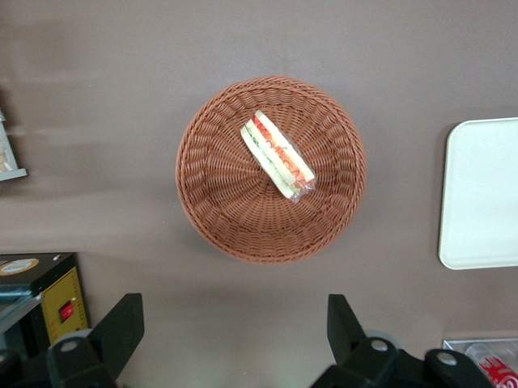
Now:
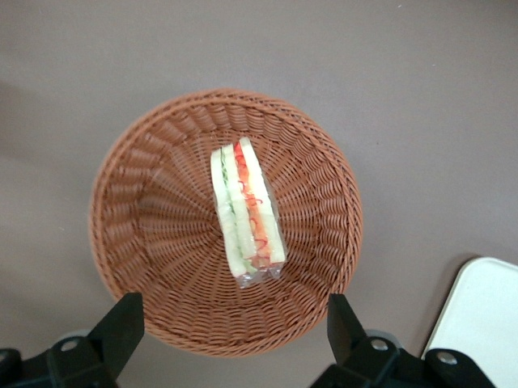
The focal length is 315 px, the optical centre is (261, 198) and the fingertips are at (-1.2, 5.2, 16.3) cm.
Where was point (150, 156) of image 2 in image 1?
[201, 150]
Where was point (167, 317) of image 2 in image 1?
[256, 248]
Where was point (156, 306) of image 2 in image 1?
[246, 245]
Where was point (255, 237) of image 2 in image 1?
[291, 170]
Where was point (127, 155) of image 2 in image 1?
[188, 155]
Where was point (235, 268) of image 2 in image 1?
[287, 193]
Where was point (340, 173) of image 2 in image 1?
[330, 108]
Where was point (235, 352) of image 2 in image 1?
[308, 253]
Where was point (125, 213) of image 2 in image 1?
[201, 194]
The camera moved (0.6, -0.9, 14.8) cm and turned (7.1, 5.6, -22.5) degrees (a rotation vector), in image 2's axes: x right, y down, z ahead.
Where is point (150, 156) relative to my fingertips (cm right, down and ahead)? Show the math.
Same point in image 1: (201, 150)
Lens distortion: small
Corrected for the turn = (201, 150) rotated by (-7.1, -5.6, 22.5) degrees = (186, 163)
Parallax in x = 186 - 150 = 36 px
Pixels from centre = 186 - 261 = -75 px
Depth = (focal length · move right - pixels from centre · move ahead) / parallax = (315 · 0.6 - (-75) · 14.8) / 36 = (189 - (-1110)) / 36 = 1299 / 36 = 36.1 cm
Right of the camera = (x - centre x) · depth / focal length = (150 - 261) · 36.1 / 315 = -12.7 cm
Down from the camera = (y - centre y) · depth / focal length = (156 - 198) · 36.1 / 315 = -4.8 cm
From the fingertips = (right, down, depth) - fingertips = (-12.7, -4.8, 36.1) - (-1.2, 5.2, 16.3) = (-11.5, -10.0, 19.8) cm
Between the fingers? no
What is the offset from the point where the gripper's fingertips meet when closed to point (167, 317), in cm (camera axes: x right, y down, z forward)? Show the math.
Same point in image 1: (256, 248)
Lens distortion: small
Corrected for the turn = (256, 248) rotated by (-7.1, -5.6, 22.5) degrees = (198, 277)
Parallax in y = 277 - 317 = -40 px
Pixels from centre = 277 - 198 = 79 px
Depth = (focal length · move down - pixels from centre · move ahead) / parallax = (315 · (-0.9) - 79 · 14.8) / (-40) = (-283.5 - 1169.2) / (-40) = -1452.7 / (-40) = 36.3 cm
Right of the camera ≈ -10.9 cm
Down from the camera ≈ 13.8 cm
From the fingertips = (right, down, depth) - fingertips = (-10.9, 13.8, 36.3) - (-1.2, 5.2, 16.3) = (-9.7, 8.6, 20.0) cm
Between the fingers? no
